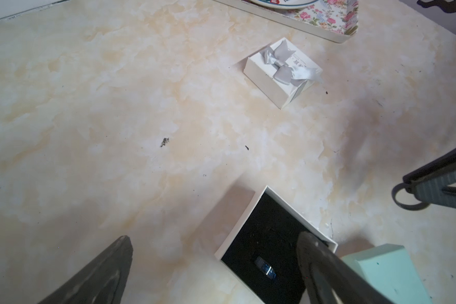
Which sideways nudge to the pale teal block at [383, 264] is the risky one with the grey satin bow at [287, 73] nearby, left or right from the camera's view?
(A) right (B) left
(B)

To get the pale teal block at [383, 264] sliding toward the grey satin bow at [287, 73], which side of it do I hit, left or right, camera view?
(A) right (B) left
(A)

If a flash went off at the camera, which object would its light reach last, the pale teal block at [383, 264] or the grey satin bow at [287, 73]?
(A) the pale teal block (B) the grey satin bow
(B)

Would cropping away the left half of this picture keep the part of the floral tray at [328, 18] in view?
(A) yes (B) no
(A)

